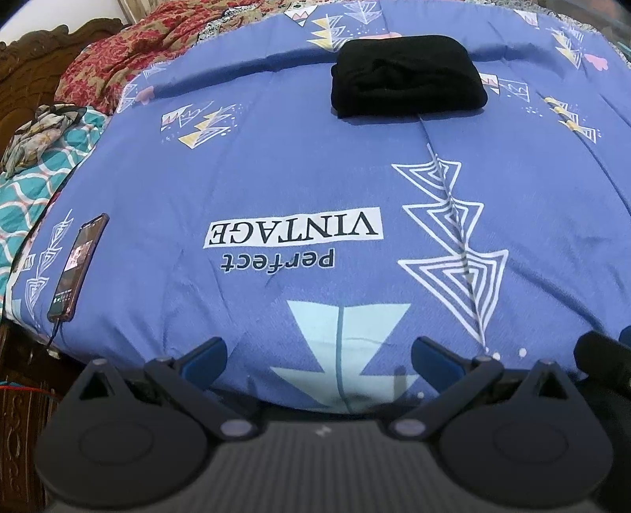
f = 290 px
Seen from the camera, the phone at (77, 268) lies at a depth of 289 mm.
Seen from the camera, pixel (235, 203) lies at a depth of 294 mm.
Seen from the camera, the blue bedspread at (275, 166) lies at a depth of 316 mm.
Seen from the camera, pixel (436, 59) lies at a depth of 285 mm.
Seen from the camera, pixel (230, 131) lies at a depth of 376 mm.
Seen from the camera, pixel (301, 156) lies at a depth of 318 mm.
